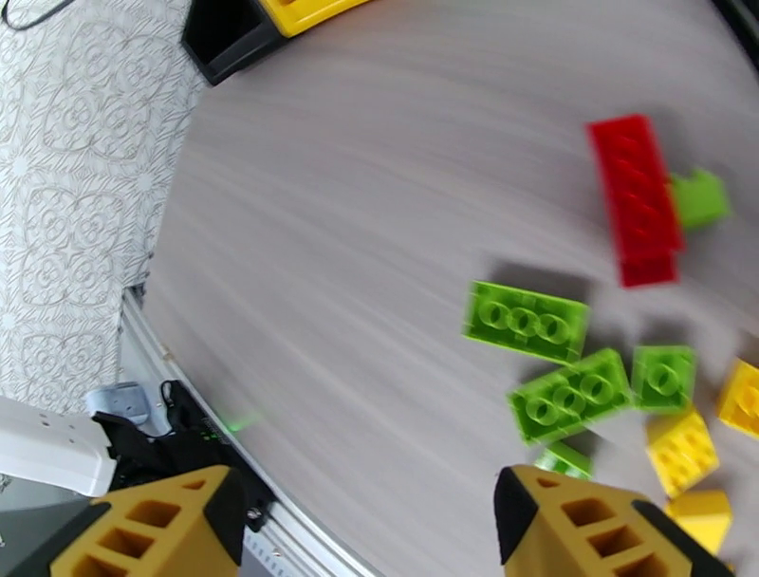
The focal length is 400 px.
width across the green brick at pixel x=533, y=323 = 31mm
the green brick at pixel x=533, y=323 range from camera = 193mm
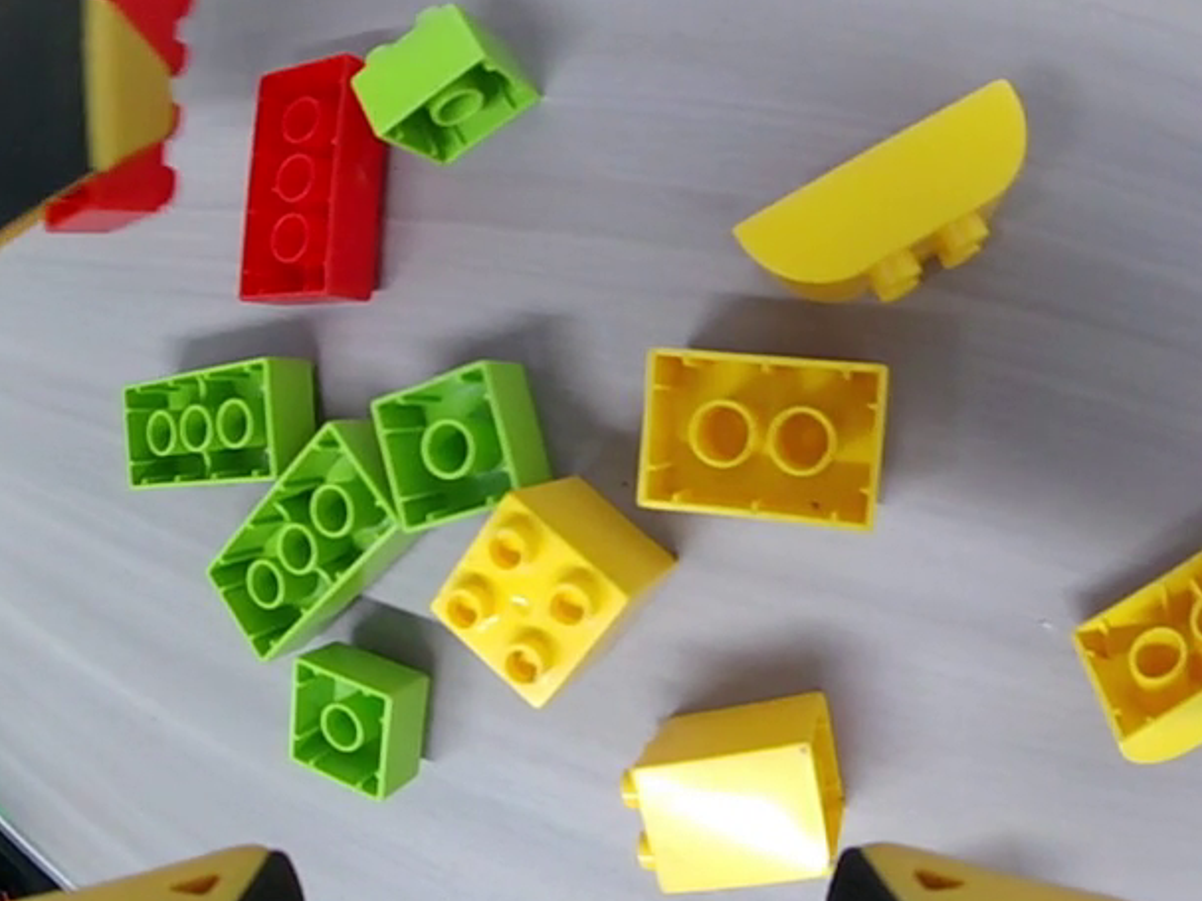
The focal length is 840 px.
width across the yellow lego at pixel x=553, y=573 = 31mm
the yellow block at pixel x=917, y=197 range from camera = 136mm
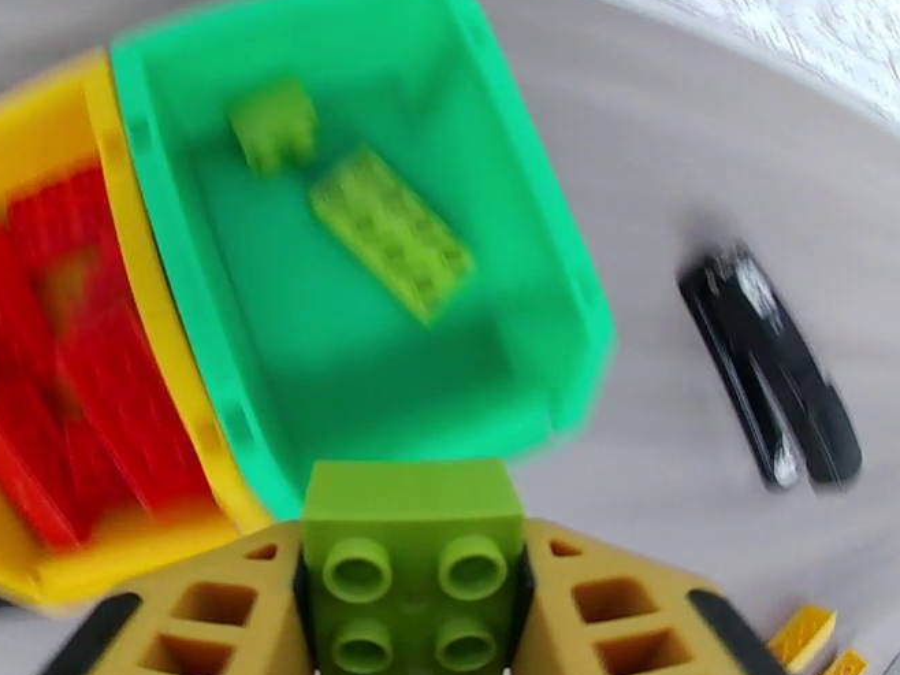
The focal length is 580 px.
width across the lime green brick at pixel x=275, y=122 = 30mm
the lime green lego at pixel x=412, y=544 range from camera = 69mm
